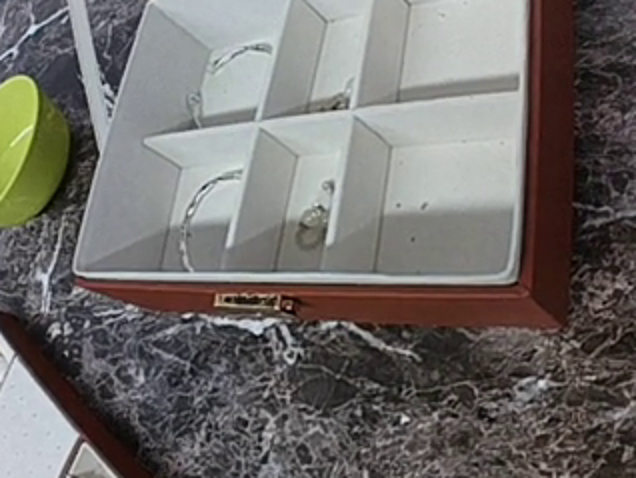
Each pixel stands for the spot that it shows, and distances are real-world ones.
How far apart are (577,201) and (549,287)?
5.4cm

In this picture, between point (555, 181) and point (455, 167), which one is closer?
point (555, 181)

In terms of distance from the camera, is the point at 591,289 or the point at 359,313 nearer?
the point at 591,289

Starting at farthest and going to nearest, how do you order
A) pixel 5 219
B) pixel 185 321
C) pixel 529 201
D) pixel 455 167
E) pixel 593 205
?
pixel 5 219
pixel 185 321
pixel 455 167
pixel 593 205
pixel 529 201

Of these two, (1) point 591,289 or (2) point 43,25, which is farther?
(2) point 43,25

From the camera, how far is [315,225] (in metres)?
0.33

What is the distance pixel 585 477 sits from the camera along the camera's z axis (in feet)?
0.77

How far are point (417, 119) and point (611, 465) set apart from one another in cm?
16.3

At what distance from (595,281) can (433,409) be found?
8.4 centimetres

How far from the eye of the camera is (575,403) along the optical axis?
245 mm

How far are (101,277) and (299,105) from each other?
13.2 centimetres

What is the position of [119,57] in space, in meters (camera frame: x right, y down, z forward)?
(-0.150, -0.134, 0.486)

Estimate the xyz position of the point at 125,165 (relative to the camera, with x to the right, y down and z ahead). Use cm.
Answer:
(-10.4, -3.9, 35.9)

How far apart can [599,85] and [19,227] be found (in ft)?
1.36

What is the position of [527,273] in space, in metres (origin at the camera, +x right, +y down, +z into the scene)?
(0.067, 0.011, 0.213)

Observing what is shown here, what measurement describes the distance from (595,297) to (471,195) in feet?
0.23

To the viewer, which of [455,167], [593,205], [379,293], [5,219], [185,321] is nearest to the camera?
[379,293]

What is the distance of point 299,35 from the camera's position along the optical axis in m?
0.35

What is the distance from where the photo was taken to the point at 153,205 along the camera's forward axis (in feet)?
1.23

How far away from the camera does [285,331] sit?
0.33 meters

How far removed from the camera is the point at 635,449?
0.23m

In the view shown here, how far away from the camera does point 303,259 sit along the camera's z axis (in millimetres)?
327

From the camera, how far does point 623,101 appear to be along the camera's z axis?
10.59 inches
